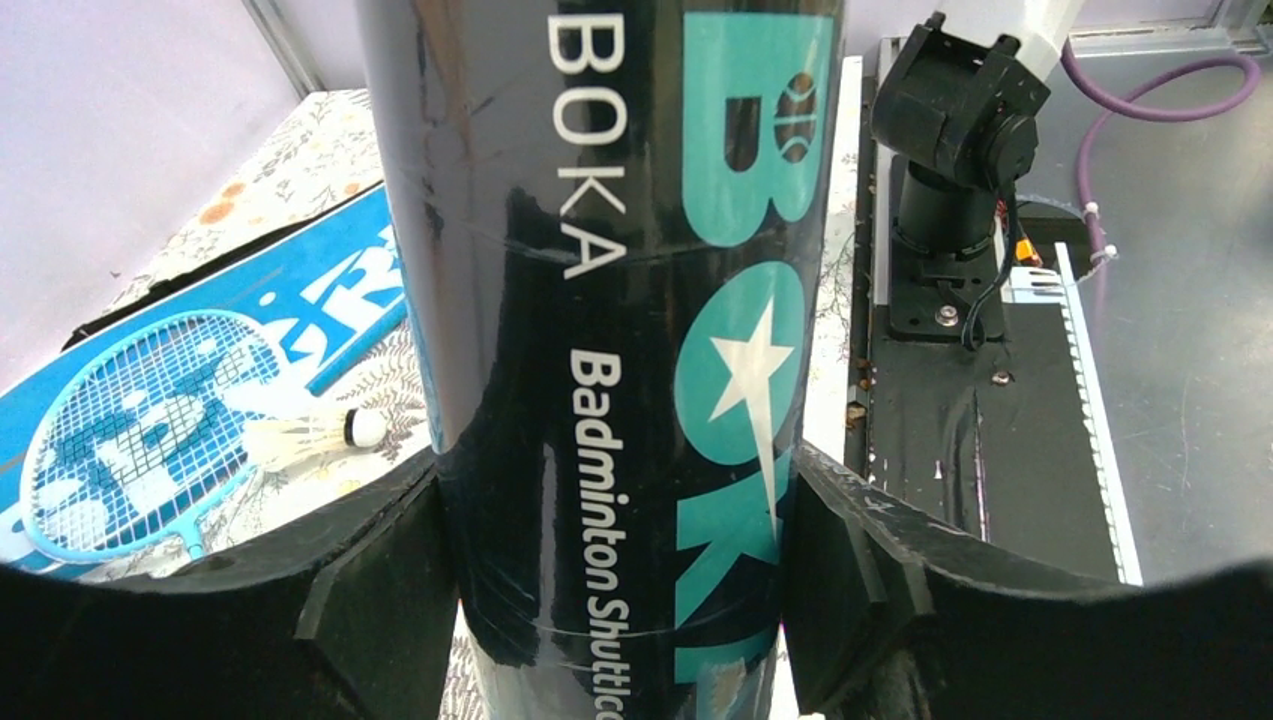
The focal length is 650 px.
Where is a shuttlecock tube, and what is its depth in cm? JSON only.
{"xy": [602, 131], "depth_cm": 6.6}
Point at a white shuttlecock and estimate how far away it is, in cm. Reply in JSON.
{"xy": [284, 441], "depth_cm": 43.0}
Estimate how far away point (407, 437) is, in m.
0.457
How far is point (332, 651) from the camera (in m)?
0.071
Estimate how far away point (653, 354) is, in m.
0.077
